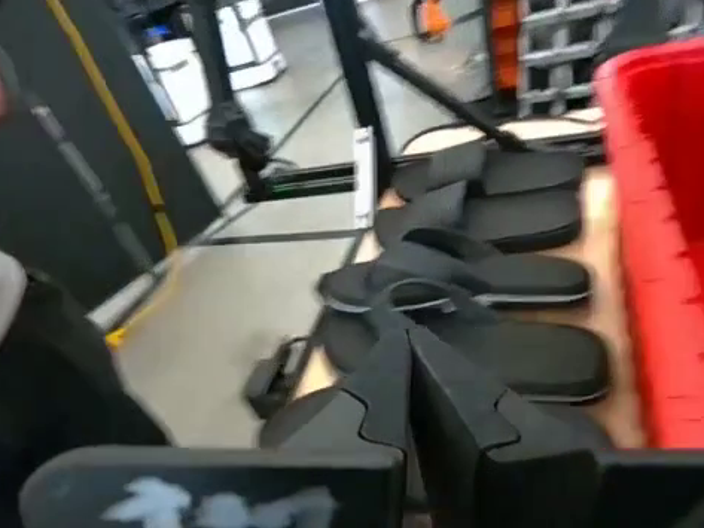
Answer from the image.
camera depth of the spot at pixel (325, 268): 2.14 metres
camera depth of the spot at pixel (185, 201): 2.69 metres
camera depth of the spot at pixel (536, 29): 2.01 metres
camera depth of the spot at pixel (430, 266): 0.49 metres
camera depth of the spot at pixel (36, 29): 2.04 metres
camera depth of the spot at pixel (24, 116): 2.05 metres
